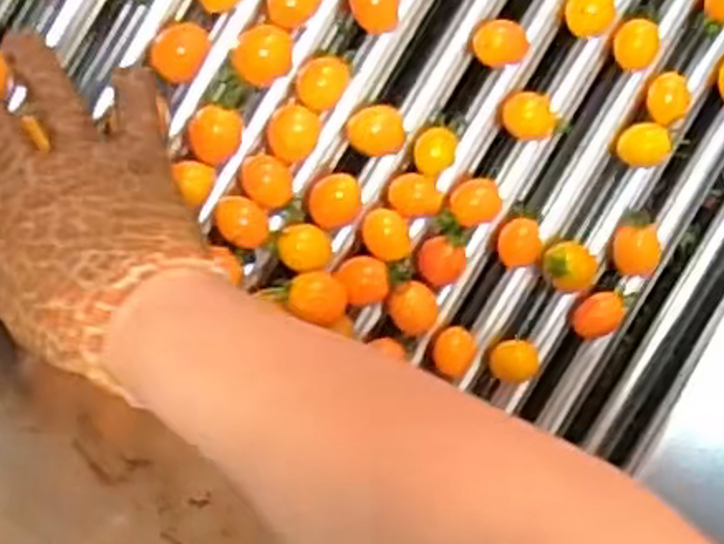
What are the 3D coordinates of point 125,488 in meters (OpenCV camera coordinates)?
(-0.088, 0.082, 0.415)

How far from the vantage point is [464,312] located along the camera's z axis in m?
0.563

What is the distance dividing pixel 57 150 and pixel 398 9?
18.2cm

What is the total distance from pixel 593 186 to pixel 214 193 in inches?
7.90

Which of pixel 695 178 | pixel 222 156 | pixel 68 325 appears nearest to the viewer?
pixel 68 325

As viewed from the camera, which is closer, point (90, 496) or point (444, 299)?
point (90, 496)

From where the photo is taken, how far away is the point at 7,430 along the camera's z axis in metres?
0.412

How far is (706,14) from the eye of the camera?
1.820 feet

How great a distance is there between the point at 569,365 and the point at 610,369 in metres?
0.026

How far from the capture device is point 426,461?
25.6 centimetres

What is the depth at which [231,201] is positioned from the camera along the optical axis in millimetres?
519

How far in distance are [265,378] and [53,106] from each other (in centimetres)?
18.8

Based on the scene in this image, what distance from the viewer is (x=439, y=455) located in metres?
0.254

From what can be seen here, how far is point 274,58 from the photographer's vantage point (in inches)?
19.98

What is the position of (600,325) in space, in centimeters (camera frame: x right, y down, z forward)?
(13.2, 3.0, 57.5)

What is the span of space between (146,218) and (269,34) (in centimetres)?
13.4

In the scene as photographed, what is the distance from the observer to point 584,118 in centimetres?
55.6

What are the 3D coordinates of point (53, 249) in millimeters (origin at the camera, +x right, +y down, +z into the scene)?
(-110, -8, 404)

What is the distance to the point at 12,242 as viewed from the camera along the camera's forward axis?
0.411 meters

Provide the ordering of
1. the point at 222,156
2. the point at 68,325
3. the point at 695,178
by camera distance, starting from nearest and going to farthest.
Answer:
the point at 68,325
the point at 222,156
the point at 695,178

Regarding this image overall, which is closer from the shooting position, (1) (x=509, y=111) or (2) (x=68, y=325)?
(2) (x=68, y=325)

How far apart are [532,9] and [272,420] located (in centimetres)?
31.2

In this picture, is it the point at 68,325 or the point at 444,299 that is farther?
the point at 444,299
